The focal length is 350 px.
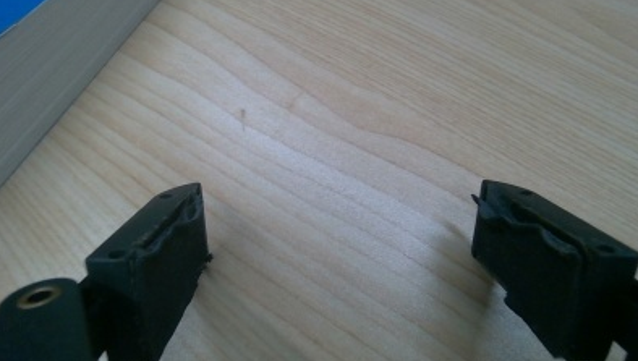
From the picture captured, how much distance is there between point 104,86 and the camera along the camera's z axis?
0.434 feet

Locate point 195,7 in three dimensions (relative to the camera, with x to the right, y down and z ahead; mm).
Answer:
(-56, -78, 155)

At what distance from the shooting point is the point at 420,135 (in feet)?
0.410

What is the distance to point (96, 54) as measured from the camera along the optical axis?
0.133m

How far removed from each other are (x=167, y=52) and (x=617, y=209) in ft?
0.560

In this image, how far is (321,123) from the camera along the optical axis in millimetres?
126

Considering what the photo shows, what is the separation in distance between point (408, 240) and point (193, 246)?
0.202 feet

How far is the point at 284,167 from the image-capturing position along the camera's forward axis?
117 mm

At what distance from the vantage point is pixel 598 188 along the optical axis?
0.117m

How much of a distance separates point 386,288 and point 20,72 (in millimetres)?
132

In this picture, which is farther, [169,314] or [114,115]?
[114,115]

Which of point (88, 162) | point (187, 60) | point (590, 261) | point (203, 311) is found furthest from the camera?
point (187, 60)

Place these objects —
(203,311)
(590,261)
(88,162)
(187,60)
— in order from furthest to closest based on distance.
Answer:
(187,60), (88,162), (203,311), (590,261)

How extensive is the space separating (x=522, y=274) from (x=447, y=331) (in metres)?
0.031

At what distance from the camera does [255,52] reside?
14.2 centimetres

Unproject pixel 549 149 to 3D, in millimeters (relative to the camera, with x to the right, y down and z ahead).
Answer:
(80, -11, 123)

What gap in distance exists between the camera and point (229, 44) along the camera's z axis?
0.144 metres

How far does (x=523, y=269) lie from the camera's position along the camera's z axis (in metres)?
0.072

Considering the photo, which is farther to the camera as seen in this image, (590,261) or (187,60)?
(187,60)

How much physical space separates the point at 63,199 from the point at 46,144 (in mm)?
25

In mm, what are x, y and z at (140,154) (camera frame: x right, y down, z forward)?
(-61, -9, 118)

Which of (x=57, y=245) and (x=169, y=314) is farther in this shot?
(x=57, y=245)

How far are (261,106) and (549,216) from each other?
0.313 feet
